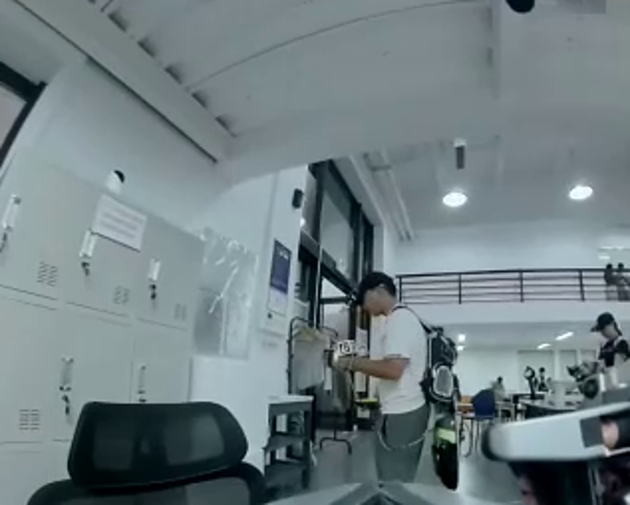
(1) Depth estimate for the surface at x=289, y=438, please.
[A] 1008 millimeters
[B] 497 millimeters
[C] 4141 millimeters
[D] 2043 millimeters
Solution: D
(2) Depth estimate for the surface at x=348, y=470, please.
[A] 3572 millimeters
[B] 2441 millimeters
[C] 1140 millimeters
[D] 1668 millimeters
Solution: B
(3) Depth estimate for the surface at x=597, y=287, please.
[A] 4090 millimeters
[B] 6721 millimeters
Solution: A
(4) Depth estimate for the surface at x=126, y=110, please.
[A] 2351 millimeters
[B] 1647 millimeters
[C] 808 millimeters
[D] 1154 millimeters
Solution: B
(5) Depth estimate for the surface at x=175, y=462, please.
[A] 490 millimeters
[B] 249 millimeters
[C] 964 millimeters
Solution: A
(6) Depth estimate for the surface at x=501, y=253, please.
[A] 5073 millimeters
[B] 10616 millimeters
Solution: A
